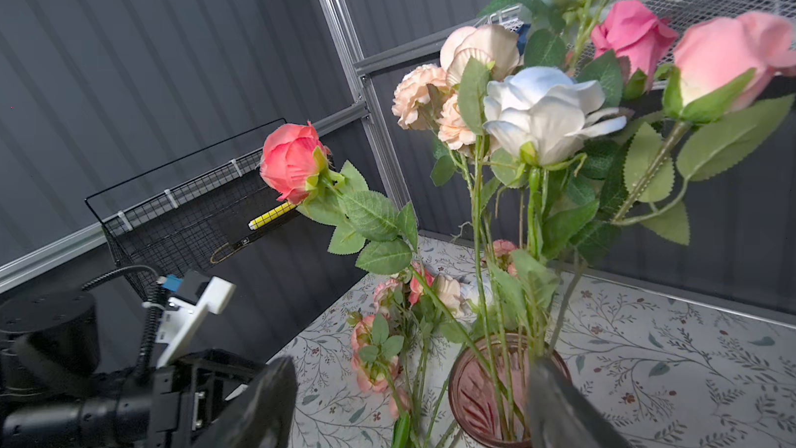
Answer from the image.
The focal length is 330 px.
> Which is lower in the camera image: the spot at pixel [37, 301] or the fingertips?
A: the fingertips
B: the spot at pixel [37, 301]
A
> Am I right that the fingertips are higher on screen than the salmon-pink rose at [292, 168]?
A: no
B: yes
A
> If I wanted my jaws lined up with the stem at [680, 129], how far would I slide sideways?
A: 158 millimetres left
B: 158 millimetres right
B
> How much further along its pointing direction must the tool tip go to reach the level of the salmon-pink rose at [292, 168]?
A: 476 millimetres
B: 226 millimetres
B
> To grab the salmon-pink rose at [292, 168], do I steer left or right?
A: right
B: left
B
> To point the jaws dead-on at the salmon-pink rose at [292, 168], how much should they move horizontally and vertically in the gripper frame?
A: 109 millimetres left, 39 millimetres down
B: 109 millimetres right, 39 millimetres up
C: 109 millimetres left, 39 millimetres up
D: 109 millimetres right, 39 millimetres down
A
